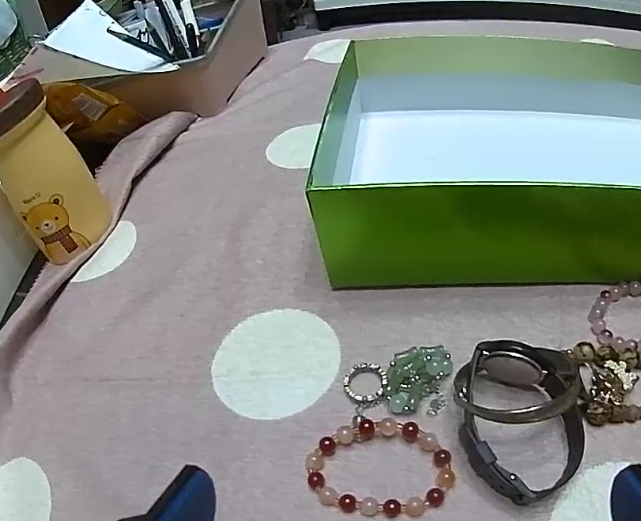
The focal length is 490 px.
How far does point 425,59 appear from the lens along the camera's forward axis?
36.9cm

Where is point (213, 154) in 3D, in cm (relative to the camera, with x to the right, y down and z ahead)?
(-9.7, -9.5, 42.0)

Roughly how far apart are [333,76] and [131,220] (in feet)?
0.831

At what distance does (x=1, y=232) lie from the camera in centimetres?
34.1

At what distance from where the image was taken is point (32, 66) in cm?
35.4

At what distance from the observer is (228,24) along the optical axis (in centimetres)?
46.9

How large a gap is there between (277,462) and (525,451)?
0.383ft

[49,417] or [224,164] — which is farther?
[224,164]

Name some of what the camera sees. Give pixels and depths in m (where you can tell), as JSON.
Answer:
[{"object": "small sparkly ring", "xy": [364, 383]}, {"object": "pink bead bracelet", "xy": [637, 315]}, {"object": "green box", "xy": [550, 228], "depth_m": 0.225}, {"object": "dark watch", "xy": [518, 422]}, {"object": "wooden bead bracelet", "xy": [629, 386]}]

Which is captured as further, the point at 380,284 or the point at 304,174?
the point at 304,174

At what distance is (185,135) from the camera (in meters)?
0.459

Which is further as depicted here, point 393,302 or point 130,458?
point 393,302

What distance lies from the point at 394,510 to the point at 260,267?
0.174m

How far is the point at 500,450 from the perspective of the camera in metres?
0.197

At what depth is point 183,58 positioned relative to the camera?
46.3 centimetres

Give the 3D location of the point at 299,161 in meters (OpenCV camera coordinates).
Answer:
(-0.018, -0.079, 0.385)

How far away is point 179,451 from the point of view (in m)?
0.230

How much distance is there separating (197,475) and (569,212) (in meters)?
0.201
